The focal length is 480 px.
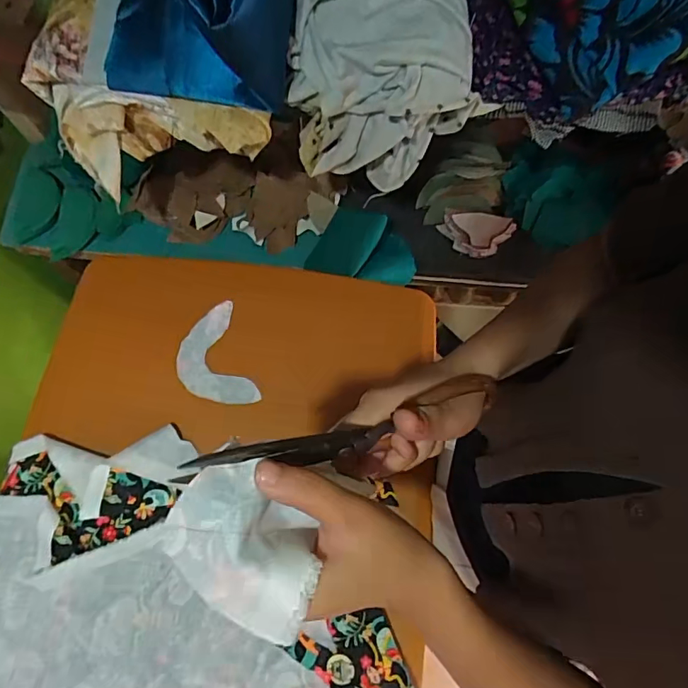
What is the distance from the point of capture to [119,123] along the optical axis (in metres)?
0.523

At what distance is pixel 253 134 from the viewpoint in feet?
1.678

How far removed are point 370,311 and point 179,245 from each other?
348 millimetres

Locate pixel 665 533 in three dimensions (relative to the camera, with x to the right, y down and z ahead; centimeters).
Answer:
(13.8, 8.1, 20.8)

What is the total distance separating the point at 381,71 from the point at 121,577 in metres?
0.583

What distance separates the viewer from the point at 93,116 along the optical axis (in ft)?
1.689

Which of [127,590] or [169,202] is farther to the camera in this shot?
[169,202]

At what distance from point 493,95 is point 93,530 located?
0.644m

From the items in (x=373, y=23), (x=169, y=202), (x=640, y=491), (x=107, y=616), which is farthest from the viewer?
(x=169, y=202)

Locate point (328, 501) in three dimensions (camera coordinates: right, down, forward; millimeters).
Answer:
(-7, 74, 226)

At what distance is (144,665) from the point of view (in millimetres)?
483

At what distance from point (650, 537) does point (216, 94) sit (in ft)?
1.691

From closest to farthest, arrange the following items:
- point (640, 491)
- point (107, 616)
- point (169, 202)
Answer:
point (640, 491) < point (107, 616) < point (169, 202)

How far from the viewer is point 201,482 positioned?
22.7 cm

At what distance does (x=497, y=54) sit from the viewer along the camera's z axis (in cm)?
49.8

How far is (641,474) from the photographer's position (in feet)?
0.721

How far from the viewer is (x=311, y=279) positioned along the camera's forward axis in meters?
0.628

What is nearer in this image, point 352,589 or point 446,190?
point 352,589

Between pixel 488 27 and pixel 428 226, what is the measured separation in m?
0.296

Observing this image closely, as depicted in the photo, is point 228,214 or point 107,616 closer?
point 107,616

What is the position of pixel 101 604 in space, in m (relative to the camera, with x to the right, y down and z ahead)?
(-0.253, 0.273, 0.505)

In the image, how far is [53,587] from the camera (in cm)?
50.8

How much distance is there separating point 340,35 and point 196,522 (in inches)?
17.76
